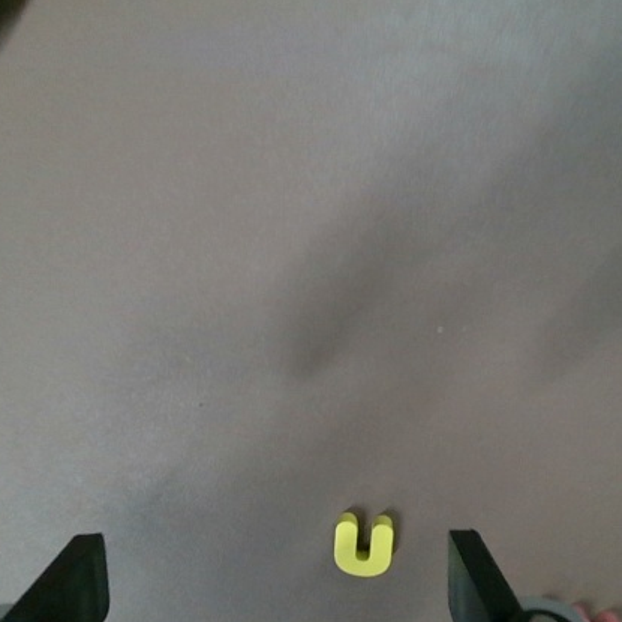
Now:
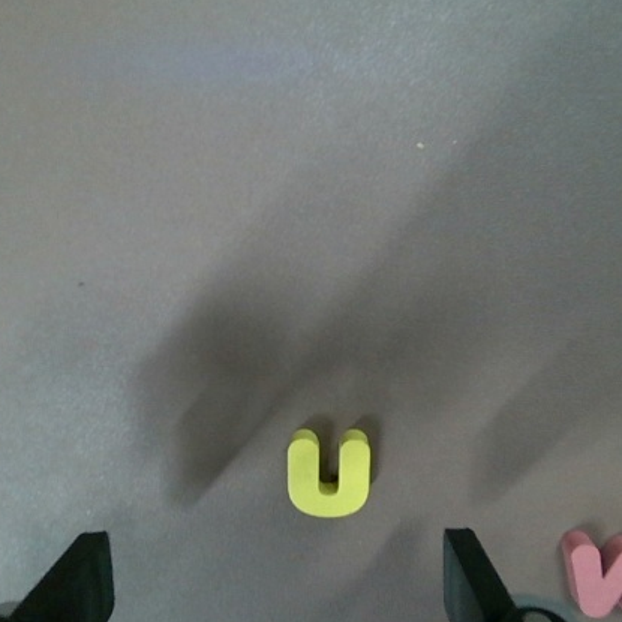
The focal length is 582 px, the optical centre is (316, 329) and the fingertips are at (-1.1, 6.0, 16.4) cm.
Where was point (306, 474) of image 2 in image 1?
[347, 545]
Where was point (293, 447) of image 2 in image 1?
[339, 526]
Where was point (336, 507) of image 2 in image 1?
[368, 568]
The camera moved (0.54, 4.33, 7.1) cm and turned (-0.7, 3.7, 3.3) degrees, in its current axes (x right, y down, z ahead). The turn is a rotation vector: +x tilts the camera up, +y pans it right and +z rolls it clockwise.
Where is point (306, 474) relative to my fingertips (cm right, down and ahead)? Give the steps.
Match in image 1: (347, 545)
Lens distortion: small
With the camera's turn undone = (347, 545) rotated by (0.7, -3.7, -3.3) degrees = (321, 535)
Shift in y = 535 - 474 = 61 px
Pixels from centre = 535 - 329 = 206 px
Depth = (focal length * move down - pixels from centre * move ahead) / shift = (582 * 4.33 - 206 * 7.1) / 61 = (2520.06 - 1462.6) / 61 = 1057.46 / 61 = 17.3 cm
Right of the camera = (x - centre x) * depth / focal length = (306 - 316) * 17.3 / 582 = -0.3 cm
Down from the camera = (y - centre y) * depth / focal length = (474 - 329) * 17.3 / 582 = 4.3 cm
From the fingertips = (right, down, depth) - fingertips = (-0.3, 4.3, 17.3) - (-1.1, 6.0, 16.4) = (0.8, -1.7, 0.9) cm
Would the fingertips close on that exact spot? maybe
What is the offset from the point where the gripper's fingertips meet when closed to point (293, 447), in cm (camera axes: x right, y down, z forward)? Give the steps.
Match in image 1: (339, 526)
Lens distortion: small
With the camera's turn undone = (339, 526) rotated by (0.7, -3.7, -3.3) degrees = (312, 517)
Shift in y = 517 - 447 = 70 px
Pixels from centre = 517 - 329 = 188 px
Depth = (focal length * move down - pixels from centre * move ahead) / shift = (582 * 4.33 - 188 * 7.1) / 70 = (2520.06 - 1334.8) / 70 = 1185.26 / 70 = 16.9 cm
Right of the camera = (x - centre x) * depth / focal length = (293 - 316) * 16.9 / 582 = -0.7 cm
Down from the camera = (y - centre y) * depth / focal length = (447 - 329) * 16.9 / 582 = 3.4 cm
From the fingertips = (right, down, depth) - fingertips = (-0.7, 3.4, 16.9) - (-1.1, 6.0, 16.4) = (0.4, -2.6, 0.5) cm
Would the fingertips close on that exact spot? no
